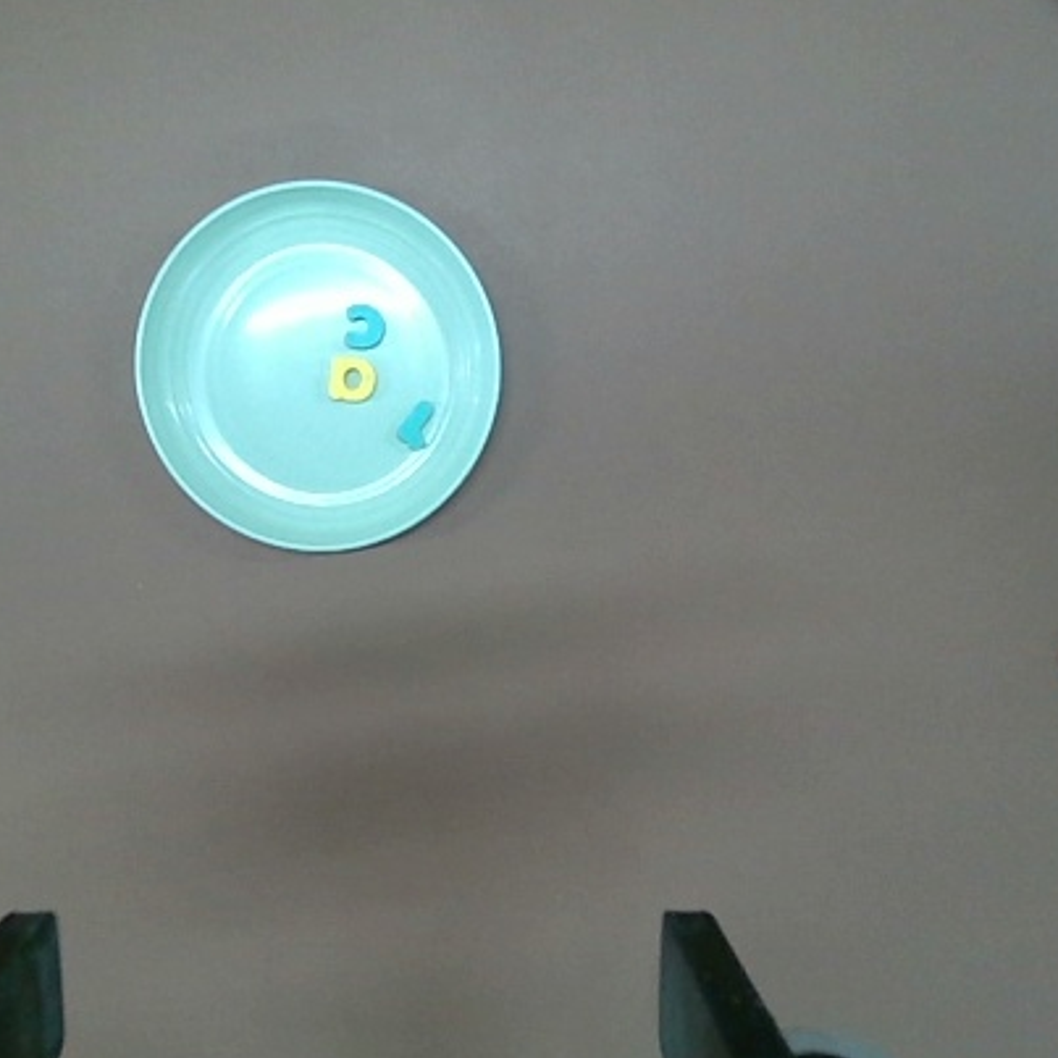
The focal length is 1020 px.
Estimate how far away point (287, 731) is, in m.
0.603
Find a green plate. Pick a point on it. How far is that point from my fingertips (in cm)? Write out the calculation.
Where the fingertips would meet: pixel (364, 934), depth ≈ 16.4 cm
Green plate: pixel (213, 447), depth ≈ 56.8 cm
Forward = object depth − fingertip depth = 56.8 − 16.4 = 40.4 cm
Right of the fingertips ≈ -10.9 cm
Down from the fingertips ≈ -11.9 cm
Distance = √(forward² + right² + down²) = √(40.4² + (-10.9)² + (-11.9)²) = 43.5 cm
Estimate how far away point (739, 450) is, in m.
0.580
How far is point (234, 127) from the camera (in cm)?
55.2
